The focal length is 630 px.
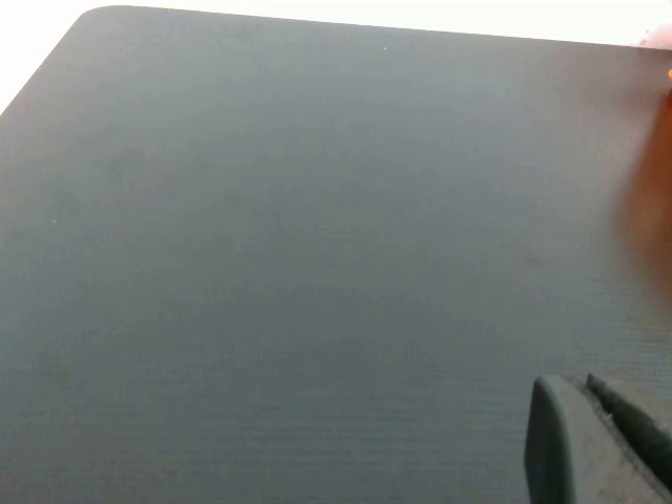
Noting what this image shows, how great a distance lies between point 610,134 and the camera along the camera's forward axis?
1.386 feet

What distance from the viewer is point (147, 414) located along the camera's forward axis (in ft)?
0.776

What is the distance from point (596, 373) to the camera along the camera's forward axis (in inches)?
10.41

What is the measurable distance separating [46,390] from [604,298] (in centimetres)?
24.5

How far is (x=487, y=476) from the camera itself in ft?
0.741

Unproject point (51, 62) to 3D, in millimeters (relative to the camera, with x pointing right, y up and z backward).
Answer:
(-197, 139, -450)

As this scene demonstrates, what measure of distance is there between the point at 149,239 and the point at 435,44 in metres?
0.317

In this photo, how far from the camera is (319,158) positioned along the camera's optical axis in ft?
1.240

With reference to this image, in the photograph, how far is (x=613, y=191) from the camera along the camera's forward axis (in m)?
0.370

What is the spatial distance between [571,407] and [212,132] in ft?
1.086

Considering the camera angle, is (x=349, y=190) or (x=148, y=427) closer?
(x=148, y=427)

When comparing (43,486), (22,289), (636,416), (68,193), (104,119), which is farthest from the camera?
(104,119)

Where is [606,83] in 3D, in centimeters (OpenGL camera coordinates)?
(20.7, 13.4, -48.3)

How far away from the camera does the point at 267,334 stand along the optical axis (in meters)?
0.270

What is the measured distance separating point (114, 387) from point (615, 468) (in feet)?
0.669

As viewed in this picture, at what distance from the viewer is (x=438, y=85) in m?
0.463

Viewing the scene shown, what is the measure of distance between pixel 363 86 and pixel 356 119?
0.049 metres

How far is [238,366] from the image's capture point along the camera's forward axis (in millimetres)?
256

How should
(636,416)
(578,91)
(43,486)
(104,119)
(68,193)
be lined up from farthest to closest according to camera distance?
1. (578,91)
2. (104,119)
3. (68,193)
4. (43,486)
5. (636,416)

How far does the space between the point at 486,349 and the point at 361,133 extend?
0.183 meters

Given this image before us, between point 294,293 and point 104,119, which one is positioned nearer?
point 294,293

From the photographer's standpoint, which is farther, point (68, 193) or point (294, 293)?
point (68, 193)

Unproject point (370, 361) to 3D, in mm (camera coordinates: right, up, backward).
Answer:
(16, -42, -262)
